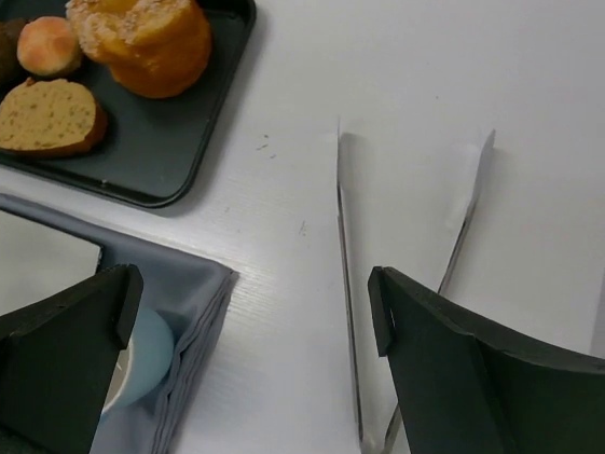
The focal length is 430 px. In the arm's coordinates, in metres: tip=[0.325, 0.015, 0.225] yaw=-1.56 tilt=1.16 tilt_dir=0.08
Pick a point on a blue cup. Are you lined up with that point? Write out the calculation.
Blue cup: at (143, 363)
Spot straight below the gripper: (305, 314)
Offset right in the image: about -0.100 m
Offset up in the image: about -0.037 m
Image right, in the arm's axes = (cos(yaw), sin(yaw)) = (cos(-1.56), sin(-1.56)) = (0.011, -1.000)
Image up, in the arm's axes = (-sin(yaw), cos(yaw)) = (1.000, 0.011)
Move = offset right * image right + offset up * image up = -0.100 * (0.011, -1.000) + (-0.037) * (1.000, 0.011) = (-0.038, 0.100) m
Target = tip + move = (0.325, 0.015) + (-0.038, 0.100) = (0.287, 0.115) m
Distance to move = sqrt((-0.038)^2 + 0.100^2) = 0.107 m
Lined up (within 0.02 m)? 0.107 >= 0.02, so no
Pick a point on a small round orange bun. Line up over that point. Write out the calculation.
Small round orange bun: at (50, 52)
Spot straight below the gripper: (305, 314)
Offset right in the image: about -0.245 m
Offset up in the image: about 0.254 m
Image right, in the arm's axes = (cos(yaw), sin(yaw)) = (cos(-1.56), sin(-1.56)) = (0.011, -1.000)
Image up, in the arm's axes = (-sin(yaw), cos(yaw)) = (1.000, 0.011)
Move = offset right * image right + offset up * image up = -0.245 * (0.011, -1.000) + 0.254 * (1.000, 0.011) = (0.251, 0.248) m
Target = tip + move = (0.325, 0.015) + (0.251, 0.248) = (0.576, 0.263) m
Distance to move = sqrt(0.251^2 + 0.248^2) = 0.353 m
Lined up before the move (within 0.02 m)? 0.353 >= 0.02, so no
